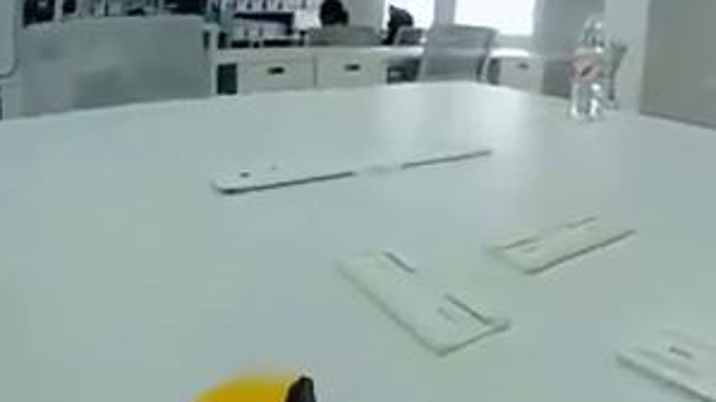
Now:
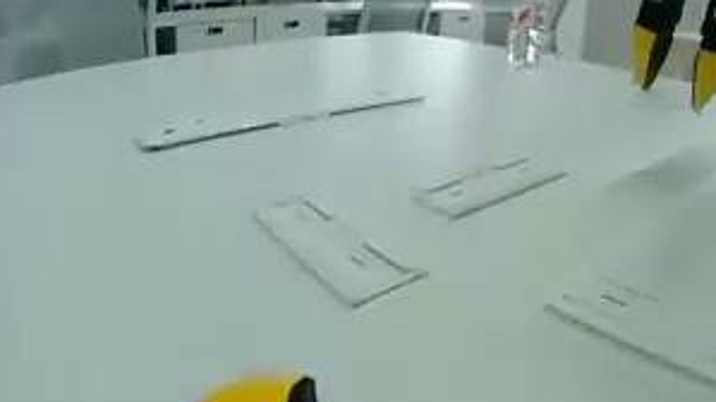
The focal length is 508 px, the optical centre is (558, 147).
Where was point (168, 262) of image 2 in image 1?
[255, 304]
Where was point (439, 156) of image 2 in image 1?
[512, 212]
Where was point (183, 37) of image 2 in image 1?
[244, 75]
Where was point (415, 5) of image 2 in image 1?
[475, 52]
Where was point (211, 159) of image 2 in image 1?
[289, 205]
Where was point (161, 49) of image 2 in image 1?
[223, 86]
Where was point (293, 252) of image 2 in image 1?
[379, 301]
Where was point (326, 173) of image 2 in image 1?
[405, 225]
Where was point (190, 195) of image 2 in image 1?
[271, 240]
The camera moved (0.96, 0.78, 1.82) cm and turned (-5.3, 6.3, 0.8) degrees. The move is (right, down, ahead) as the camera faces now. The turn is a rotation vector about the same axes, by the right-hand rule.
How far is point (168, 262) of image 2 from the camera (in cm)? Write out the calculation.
In image 1: (255, 304)
Lens distortion: too large to triangulate
Depth by eye ≈ 17.7 cm
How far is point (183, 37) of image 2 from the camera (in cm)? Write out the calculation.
In image 1: (244, 75)
Lens distortion: too large to triangulate
Depth by eye ≈ 167.7 cm
